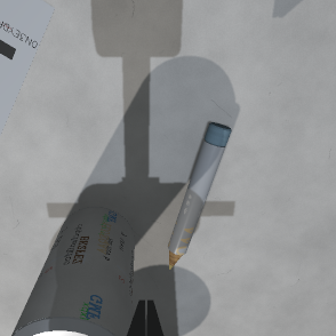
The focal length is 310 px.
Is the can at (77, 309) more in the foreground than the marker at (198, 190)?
yes
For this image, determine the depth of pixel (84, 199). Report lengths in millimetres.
253 mm
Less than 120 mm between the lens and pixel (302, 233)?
no
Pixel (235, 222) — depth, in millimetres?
271 mm
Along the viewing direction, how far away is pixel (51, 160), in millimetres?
238 mm
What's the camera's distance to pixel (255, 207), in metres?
0.267 m
